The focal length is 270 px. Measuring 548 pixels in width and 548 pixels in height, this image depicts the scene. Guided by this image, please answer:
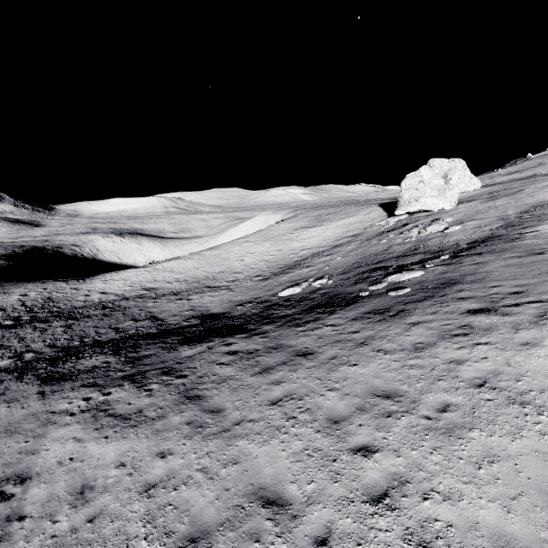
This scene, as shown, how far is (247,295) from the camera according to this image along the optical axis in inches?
1041

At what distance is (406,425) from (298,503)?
10.6 ft

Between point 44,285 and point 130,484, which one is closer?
point 130,484

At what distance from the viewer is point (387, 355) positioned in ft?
31.9

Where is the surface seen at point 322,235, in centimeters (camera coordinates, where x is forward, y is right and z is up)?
(4403, 777, 612)

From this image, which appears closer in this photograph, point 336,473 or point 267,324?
point 336,473

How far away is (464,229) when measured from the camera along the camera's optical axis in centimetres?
2280

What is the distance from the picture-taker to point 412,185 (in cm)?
3647

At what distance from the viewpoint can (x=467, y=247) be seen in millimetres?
18922

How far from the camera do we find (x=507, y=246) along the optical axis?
16844mm

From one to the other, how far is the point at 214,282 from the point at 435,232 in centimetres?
2596

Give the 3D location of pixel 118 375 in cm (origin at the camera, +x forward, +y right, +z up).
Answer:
(1478, -838, -547)

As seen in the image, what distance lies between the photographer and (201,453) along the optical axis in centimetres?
801

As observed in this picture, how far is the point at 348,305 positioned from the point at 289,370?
6181 millimetres

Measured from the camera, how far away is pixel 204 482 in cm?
710

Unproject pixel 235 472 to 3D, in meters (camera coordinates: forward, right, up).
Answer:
(7.14, -1.02, -5.17)

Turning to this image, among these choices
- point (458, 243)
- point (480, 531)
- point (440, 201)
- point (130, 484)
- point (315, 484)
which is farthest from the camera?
point (440, 201)

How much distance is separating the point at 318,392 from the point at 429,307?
21.4ft

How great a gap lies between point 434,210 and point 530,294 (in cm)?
2650

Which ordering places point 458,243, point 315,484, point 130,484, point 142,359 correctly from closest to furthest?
point 315,484 < point 130,484 < point 142,359 < point 458,243

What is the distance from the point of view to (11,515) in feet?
25.3

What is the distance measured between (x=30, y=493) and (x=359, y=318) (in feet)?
43.3

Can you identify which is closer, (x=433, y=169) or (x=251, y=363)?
(x=251, y=363)
